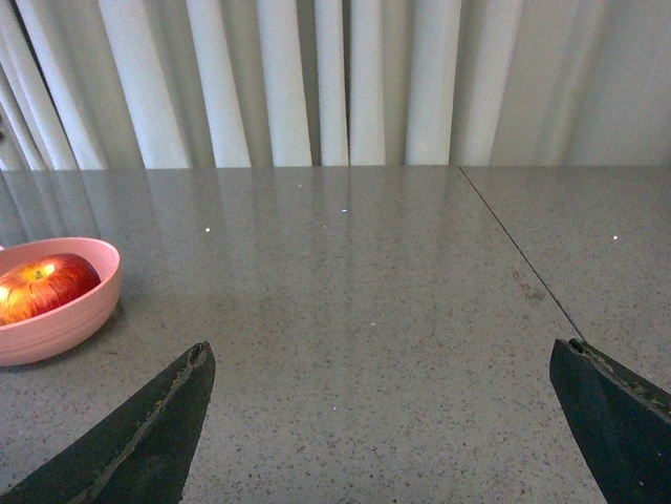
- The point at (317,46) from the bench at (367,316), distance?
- 0.467 m
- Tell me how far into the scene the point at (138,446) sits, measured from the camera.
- 0.068 m
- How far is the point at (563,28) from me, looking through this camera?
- 0.631 m
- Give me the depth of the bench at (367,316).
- 0.363 m
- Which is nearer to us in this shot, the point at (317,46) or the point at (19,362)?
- the point at (19,362)
